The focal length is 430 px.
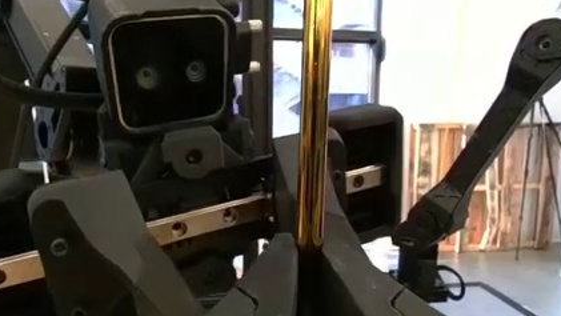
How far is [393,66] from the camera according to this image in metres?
3.167

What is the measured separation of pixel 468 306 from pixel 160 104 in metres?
2.813

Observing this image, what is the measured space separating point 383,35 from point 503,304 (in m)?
2.011

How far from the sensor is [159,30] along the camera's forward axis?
146mm

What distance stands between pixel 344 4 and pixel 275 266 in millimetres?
3556

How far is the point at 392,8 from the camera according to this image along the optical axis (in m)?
3.191

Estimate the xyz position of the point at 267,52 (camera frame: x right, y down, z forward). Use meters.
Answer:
(-0.018, -0.135, 0.563)

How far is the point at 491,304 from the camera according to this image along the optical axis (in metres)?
2.590

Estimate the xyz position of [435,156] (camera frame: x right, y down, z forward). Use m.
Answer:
(1.139, -0.006, 3.243)

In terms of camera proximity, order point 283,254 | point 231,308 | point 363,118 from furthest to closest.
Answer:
1. point 363,118
2. point 283,254
3. point 231,308

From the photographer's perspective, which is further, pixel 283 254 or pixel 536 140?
pixel 536 140

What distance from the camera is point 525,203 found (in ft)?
11.360

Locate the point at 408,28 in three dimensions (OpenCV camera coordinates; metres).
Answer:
(0.870, -0.881, 3.025)

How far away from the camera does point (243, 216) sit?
17.0 centimetres

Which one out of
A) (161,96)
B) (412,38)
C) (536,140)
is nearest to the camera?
(161,96)

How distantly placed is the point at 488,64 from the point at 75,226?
3.281 meters

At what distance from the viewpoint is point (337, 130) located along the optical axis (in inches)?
7.41

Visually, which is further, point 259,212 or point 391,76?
point 391,76

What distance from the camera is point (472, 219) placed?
3.466m

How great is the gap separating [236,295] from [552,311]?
9.942 feet

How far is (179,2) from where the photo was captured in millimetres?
150

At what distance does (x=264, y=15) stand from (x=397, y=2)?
287.2 cm

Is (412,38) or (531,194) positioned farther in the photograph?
(531,194)
